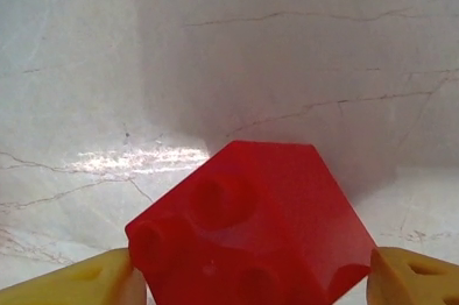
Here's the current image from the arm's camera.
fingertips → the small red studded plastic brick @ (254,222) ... 1.8 centimeters
